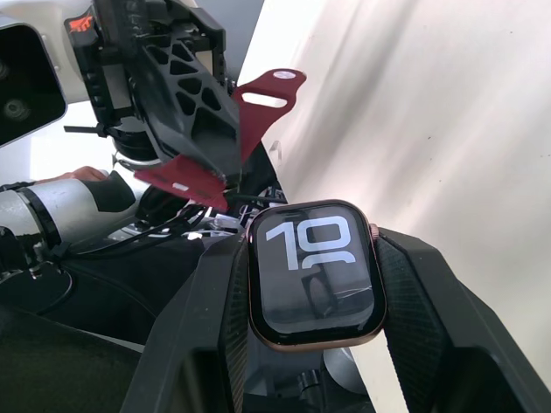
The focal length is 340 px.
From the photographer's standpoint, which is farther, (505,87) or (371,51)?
(371,51)

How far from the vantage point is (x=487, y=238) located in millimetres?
137

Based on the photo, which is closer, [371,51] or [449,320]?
[449,320]

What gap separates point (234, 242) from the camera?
9.3 centimetres

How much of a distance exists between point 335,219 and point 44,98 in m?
0.13

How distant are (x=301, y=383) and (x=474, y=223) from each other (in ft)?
1.53

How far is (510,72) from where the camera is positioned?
0.14m

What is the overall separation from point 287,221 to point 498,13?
14.6 centimetres

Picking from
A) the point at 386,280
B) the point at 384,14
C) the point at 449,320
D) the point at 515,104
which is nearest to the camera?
the point at 449,320

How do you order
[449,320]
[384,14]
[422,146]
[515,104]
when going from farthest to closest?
[384,14] → [422,146] → [515,104] → [449,320]

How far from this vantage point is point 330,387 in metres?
0.38

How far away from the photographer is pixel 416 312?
70 mm

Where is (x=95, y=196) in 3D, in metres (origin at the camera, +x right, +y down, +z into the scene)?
(-0.166, -0.009, 0.315)

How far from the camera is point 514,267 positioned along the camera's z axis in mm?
125

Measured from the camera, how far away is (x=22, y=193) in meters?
0.28

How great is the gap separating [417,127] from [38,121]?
0.603 feet

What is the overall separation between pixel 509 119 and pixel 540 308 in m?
0.07

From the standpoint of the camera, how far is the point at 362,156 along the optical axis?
22.9 cm

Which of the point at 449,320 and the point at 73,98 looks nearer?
the point at 449,320

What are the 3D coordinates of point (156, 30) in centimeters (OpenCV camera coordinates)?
(-4.5, -6.6, 12.7)

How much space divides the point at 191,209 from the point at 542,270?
0.984ft

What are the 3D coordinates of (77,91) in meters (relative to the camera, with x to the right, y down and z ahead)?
(-0.087, -0.051, 0.150)

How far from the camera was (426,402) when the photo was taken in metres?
0.07
